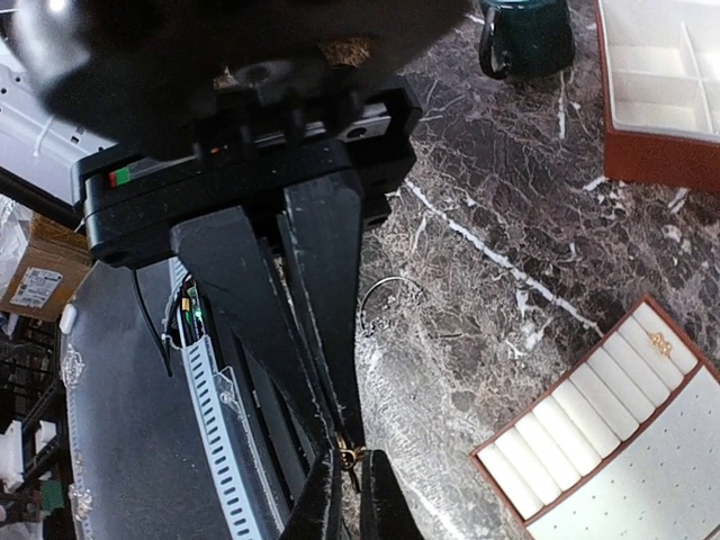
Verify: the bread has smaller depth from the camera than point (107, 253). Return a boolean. The camera can't see the bread from here.
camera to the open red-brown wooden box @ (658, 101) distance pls 0.233 m
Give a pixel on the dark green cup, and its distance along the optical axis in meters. (528, 34), 0.273 m
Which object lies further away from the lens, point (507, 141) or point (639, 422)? point (507, 141)
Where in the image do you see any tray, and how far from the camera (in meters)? (630, 451), 0.168 m
